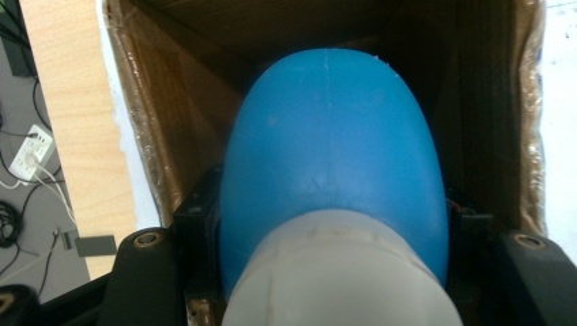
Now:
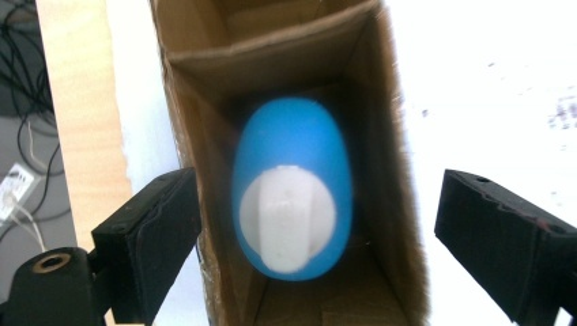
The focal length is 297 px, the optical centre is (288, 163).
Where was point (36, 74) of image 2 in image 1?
hidden
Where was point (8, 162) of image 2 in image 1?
[27, 123]
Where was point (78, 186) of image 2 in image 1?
[71, 158]
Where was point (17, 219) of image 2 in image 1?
[40, 179]
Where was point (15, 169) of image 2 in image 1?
[34, 129]
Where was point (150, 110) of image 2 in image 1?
hidden
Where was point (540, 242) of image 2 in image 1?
on the gripper
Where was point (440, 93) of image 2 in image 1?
hidden
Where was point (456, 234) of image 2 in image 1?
on the gripper
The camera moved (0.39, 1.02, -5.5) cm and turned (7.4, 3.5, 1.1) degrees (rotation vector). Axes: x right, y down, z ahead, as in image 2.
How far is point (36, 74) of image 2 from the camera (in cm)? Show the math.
In image 1: hidden, so can't triangulate
Depth by eye ~ 94.8 cm
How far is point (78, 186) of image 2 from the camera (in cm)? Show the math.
In image 1: (71, 158)
Lens distortion: small
Without the rotation = (71, 158) rotated by (-7.4, -3.5, -1.1) degrees = (40, 202)
Parallax in x = 40 - 78 = -38 px
Pixels from centre = 40 - 288 = -248 px
Depth = (focal length * move right - pixels from centre * move ahead) / parallax = (297 * 0.39 - (-248) * (-5.5)) / (-38) = (115.83 - 1364) / (-38) = -1248.17 / (-38) = 32.8 cm
